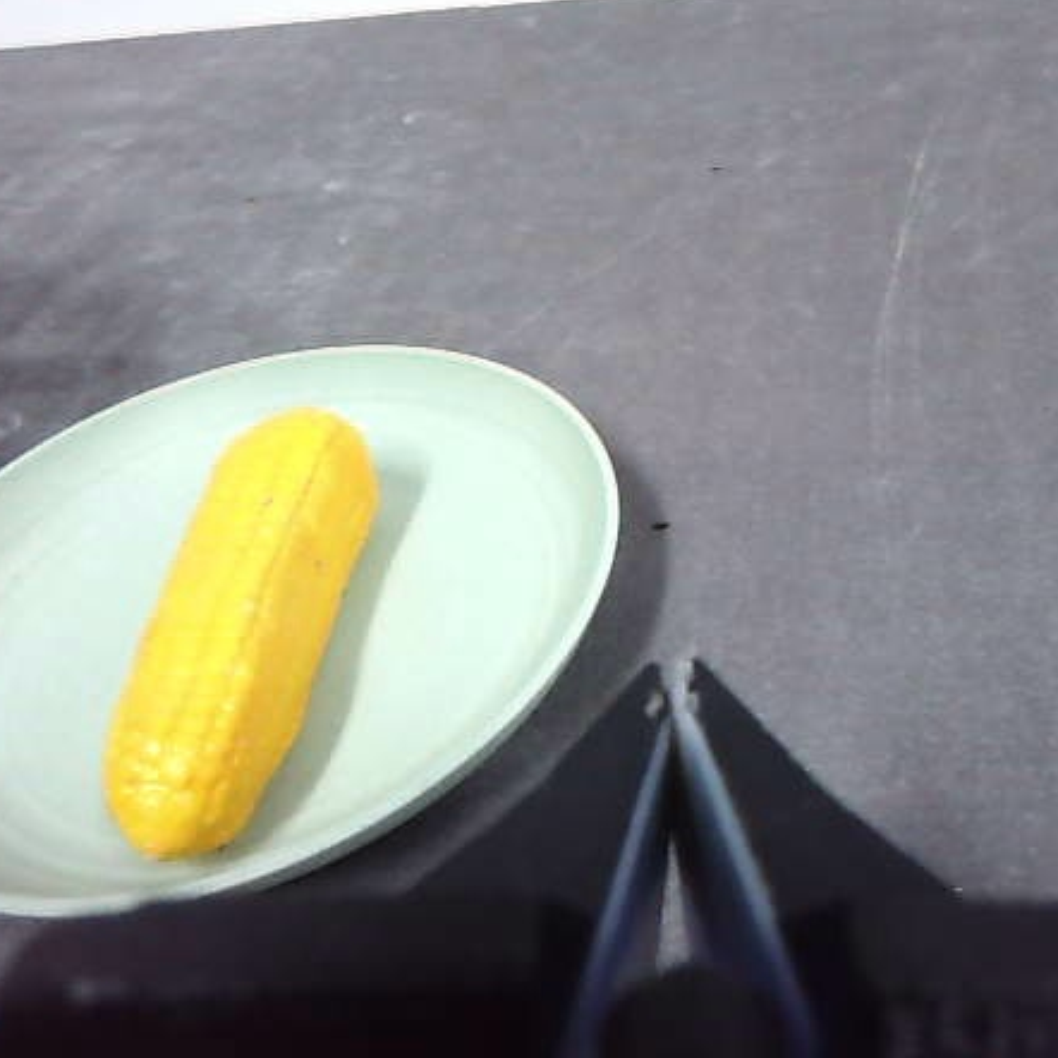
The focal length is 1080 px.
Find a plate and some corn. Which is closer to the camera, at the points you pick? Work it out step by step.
Plate: pixel (25, 592), depth ≈ 31.0 cm
Corn: pixel (211, 704), depth ≈ 23.3 cm
Compare the depths: 23.3 < 31.0
Closer: corn
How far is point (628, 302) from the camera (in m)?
0.416
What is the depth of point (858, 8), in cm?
65.7
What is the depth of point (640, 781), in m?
0.098
